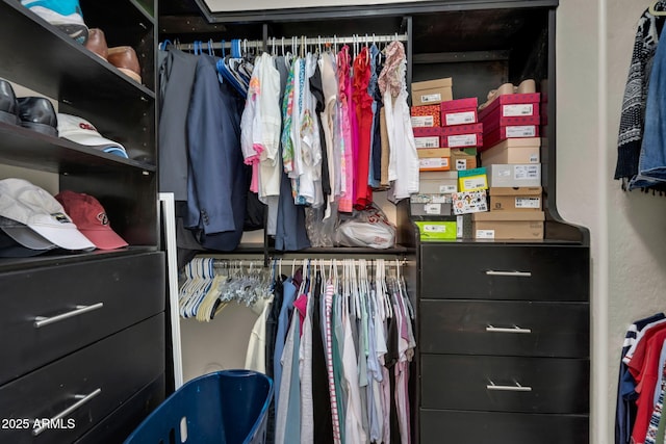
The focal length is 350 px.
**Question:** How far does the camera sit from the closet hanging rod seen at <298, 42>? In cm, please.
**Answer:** Approx. 161.3 centimeters

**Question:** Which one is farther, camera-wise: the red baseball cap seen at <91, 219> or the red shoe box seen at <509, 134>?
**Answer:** The red shoe box

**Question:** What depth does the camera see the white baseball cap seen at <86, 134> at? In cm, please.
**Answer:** Approx. 108.0 centimeters

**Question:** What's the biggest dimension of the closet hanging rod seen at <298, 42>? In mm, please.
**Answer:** Approx. 1059 millimeters

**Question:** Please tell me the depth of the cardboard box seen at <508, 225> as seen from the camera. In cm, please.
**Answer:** Approx. 154.9 centimeters

